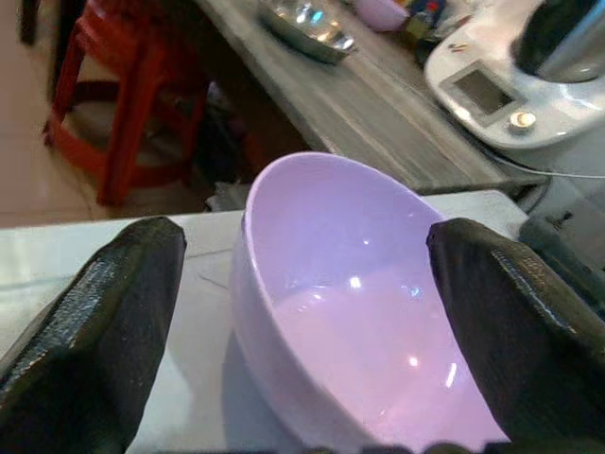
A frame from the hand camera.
(1) Say whether pixel [423, 20] sits closer to the lens than pixel [375, 79] does. Return a boolean.
Solution: false
(2) Need depth of pixel [414, 99] from the camera. Report lengths in centimeters.
Solution: around 58.3 cm
(3) Please tell me the depth of pixel [112, 305] as seen from the camera. Report lengths in centimeters.
Solution: around 6.3 cm
(4) Of pixel [100, 191] and pixel [217, 389], is the latter farther from the camera? Return a boolean.
Solution: false
(5) what depth is pixel [233, 425] at
Report lengths in centimeters.
Solution: around 13.6 cm
(6) Pixel [375, 79] from pixel [423, 20], distance? Report lengths in centimeters.
Solution: around 43.8 cm
